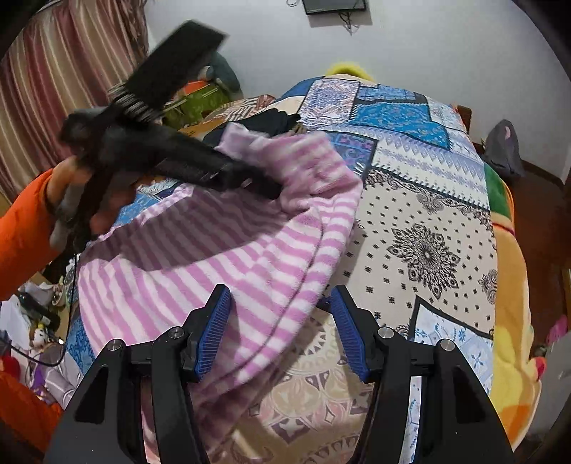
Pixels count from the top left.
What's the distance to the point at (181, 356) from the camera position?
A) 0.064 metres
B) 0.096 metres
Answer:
A
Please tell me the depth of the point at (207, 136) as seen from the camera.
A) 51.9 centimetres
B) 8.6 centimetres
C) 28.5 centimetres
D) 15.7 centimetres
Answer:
A
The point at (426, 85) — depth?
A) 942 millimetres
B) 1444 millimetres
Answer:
A
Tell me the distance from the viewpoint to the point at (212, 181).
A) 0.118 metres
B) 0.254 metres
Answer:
A
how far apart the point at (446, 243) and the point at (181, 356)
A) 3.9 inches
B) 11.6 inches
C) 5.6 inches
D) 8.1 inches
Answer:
B
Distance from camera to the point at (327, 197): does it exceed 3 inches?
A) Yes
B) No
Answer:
A
